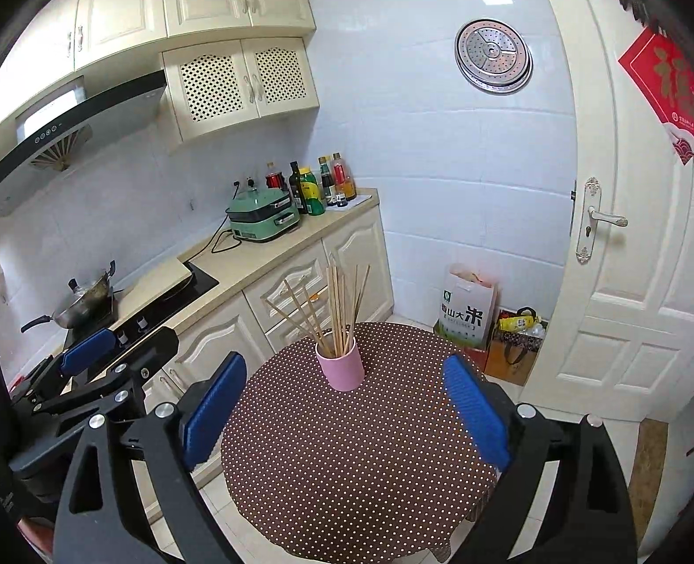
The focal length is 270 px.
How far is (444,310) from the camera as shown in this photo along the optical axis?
3.728 ft

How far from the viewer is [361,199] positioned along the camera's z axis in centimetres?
123.8

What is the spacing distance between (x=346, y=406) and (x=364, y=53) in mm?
1253

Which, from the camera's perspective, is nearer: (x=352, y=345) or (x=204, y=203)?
(x=352, y=345)

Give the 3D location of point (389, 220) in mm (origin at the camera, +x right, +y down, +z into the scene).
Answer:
(207, -297, 1291)

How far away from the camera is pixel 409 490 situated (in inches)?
12.48

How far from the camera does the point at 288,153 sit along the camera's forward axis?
1.414 metres

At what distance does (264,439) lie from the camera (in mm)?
442

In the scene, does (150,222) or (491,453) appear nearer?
(491,453)

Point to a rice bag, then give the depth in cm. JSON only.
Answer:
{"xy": [466, 312], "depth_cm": 105.0}

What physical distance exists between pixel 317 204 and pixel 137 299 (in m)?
0.852

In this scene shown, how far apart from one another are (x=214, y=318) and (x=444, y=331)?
96.9 cm

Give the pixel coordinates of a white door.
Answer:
(618, 259)

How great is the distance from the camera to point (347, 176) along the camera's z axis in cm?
124.7

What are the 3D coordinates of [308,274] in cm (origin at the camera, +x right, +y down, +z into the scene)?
(-15.0, -3.1, 106.6)

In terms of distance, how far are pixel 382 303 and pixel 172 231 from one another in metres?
1.162

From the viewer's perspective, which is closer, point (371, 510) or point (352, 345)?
point (371, 510)

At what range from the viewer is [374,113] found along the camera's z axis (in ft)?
3.304

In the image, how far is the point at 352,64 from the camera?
0.905 m
